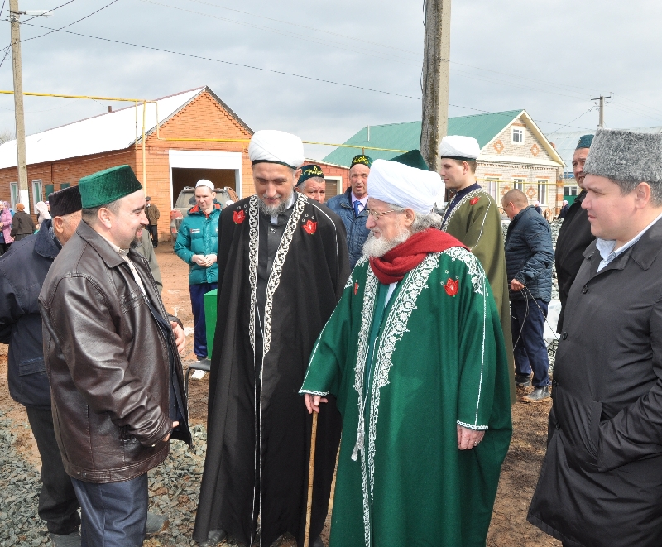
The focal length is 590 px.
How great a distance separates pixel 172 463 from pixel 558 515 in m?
2.98

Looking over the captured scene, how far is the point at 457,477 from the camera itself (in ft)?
8.09

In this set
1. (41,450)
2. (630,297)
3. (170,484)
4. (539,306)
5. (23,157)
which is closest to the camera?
(630,297)

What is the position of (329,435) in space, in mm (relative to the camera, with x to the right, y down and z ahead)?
(-7, 919, 3342)

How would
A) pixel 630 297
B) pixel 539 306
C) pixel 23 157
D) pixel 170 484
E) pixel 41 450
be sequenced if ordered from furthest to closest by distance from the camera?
pixel 23 157
pixel 539 306
pixel 170 484
pixel 41 450
pixel 630 297

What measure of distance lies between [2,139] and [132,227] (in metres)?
66.0

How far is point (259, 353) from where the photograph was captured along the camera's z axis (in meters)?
3.26

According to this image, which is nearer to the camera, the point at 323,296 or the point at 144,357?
the point at 144,357

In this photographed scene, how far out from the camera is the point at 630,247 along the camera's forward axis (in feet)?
6.68

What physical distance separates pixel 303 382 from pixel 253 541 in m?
1.07

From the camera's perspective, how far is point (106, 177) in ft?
7.63

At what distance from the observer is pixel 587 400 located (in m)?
2.03

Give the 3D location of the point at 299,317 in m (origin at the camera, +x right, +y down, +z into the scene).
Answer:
(-0.17, 0.24, 3.29)

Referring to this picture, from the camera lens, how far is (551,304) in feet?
24.9

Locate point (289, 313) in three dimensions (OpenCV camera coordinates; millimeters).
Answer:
(-233, 221, 3285)

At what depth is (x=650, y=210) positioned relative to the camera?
202 centimetres

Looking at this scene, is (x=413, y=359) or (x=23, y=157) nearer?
(x=413, y=359)

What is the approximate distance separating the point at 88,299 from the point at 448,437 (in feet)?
5.02

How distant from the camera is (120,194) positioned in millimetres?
2377

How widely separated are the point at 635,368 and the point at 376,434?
1.08 meters

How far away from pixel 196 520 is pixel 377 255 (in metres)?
1.83

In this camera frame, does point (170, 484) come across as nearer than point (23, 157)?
Yes

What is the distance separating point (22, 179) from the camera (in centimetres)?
1595
